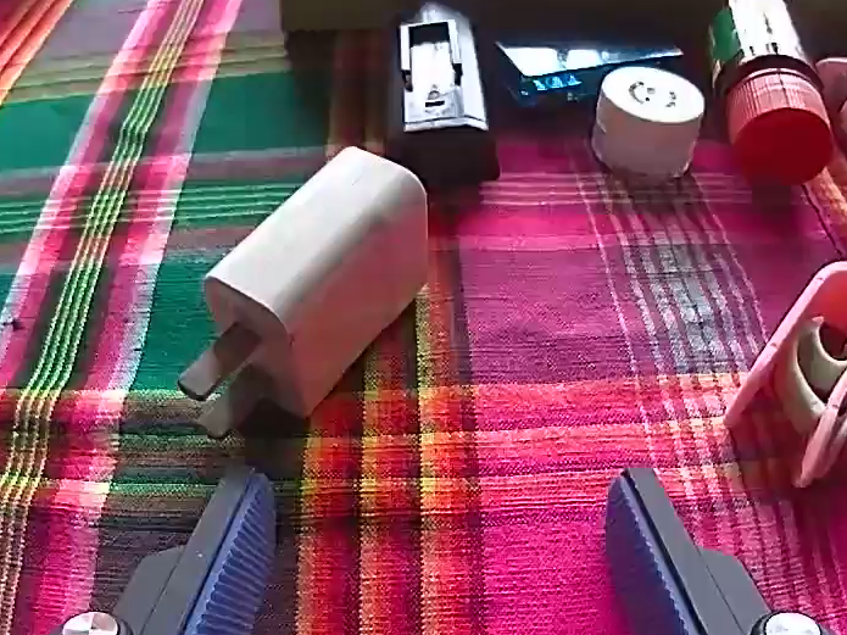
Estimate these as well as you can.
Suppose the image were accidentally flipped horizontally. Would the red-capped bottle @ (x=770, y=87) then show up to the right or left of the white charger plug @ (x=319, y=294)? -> left
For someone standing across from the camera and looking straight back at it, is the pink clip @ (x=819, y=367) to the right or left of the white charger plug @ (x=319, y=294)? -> left
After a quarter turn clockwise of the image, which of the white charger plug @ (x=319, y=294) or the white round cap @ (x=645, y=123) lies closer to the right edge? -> the white round cap
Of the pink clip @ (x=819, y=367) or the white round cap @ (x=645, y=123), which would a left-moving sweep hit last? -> the white round cap
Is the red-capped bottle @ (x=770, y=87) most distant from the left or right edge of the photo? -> left
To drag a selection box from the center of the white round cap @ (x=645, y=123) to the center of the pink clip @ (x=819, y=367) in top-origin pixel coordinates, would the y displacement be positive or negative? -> positive
